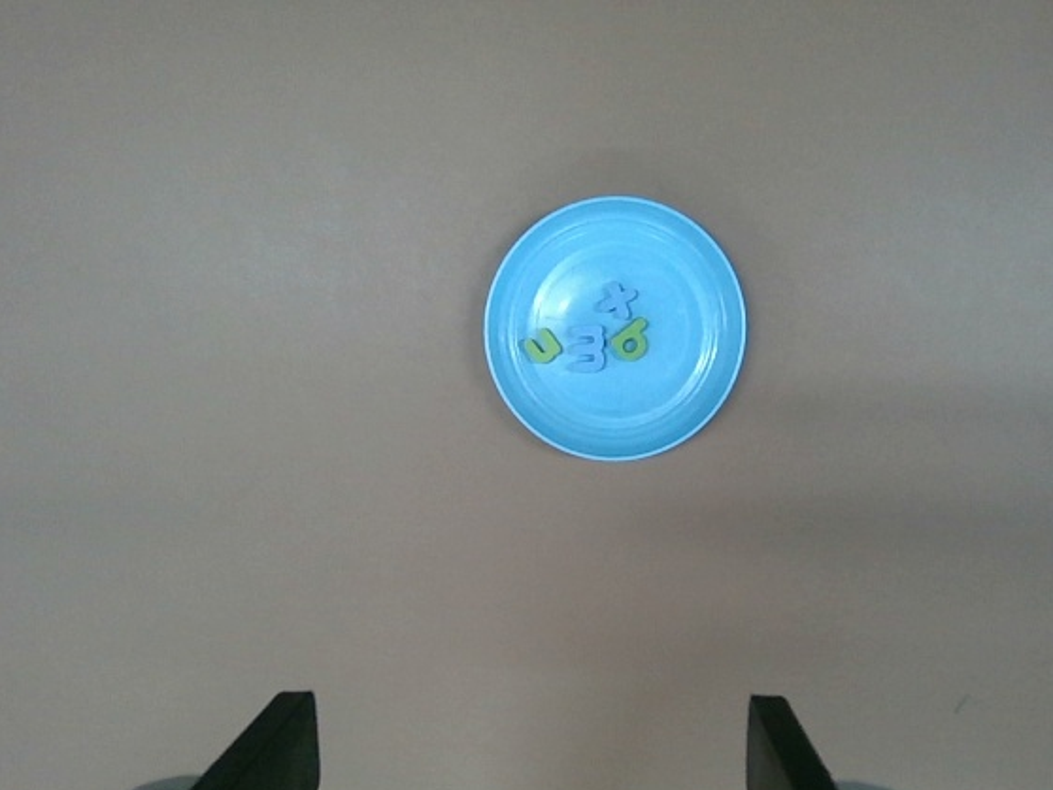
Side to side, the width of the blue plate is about 0.198 metres.
